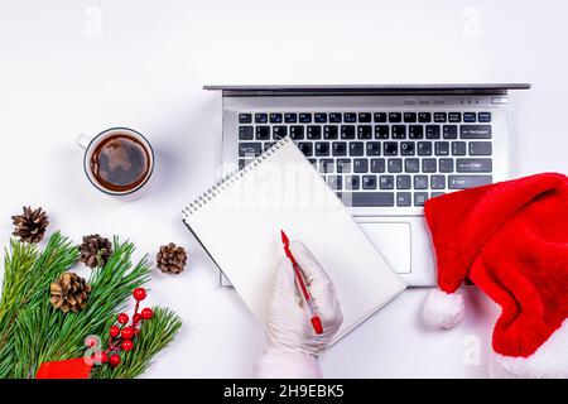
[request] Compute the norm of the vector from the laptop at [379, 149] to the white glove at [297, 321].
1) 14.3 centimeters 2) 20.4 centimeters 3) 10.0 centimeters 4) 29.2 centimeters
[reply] 2)
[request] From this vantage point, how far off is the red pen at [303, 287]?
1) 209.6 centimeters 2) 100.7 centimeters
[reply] 2)
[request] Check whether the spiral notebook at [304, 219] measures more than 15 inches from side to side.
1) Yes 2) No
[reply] 2)
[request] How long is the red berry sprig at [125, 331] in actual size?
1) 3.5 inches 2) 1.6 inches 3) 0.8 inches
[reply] 1)
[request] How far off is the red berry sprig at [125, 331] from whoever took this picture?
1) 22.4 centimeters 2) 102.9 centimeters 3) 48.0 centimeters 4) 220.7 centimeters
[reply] 2)
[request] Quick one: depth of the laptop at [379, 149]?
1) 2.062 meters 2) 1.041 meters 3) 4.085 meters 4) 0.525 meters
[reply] 2)
